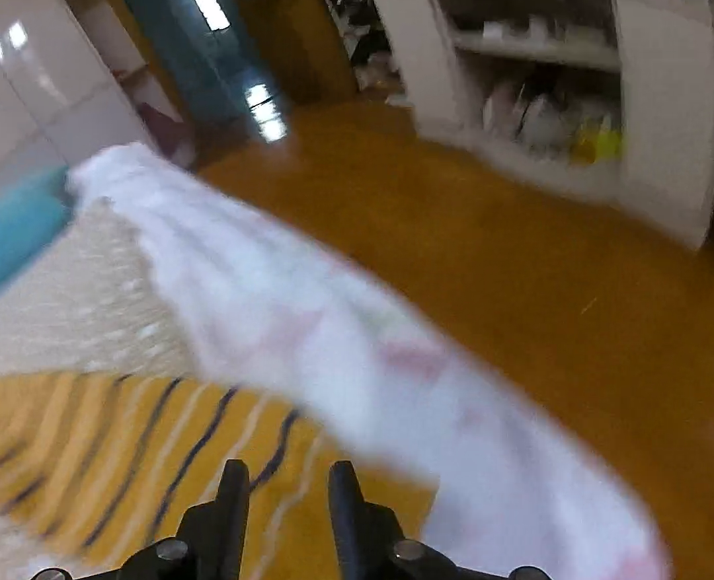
Q: Distance of the white sheet seen at (x=359, y=361) from the lens?
A: approx. 22.1 centimetres
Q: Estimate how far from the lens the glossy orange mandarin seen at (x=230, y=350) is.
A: no glossy orange mandarin visible
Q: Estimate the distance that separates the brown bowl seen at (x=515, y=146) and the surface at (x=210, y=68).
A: no brown bowl visible
